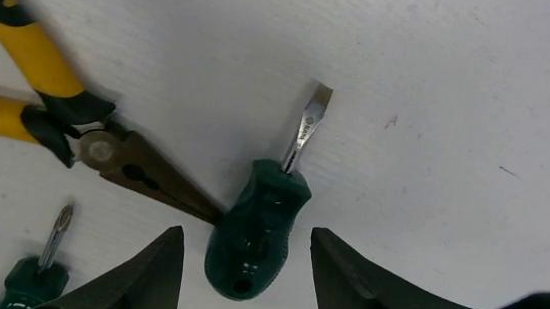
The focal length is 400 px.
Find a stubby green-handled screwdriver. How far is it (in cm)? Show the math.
Location: (247, 249)
Opposite edges: (224, 294), (328, 88)
Size in pixels = √((328 - 224)² + (294 - 88)²) = 231 px
Actual size ≈ 9.2 cm
Distance from the camera = focal length × actual size / size in pixels = 400 × 9.2 / 231 = 15.9 cm
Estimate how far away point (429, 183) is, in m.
0.180
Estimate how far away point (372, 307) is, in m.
0.077
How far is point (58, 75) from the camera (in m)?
0.139
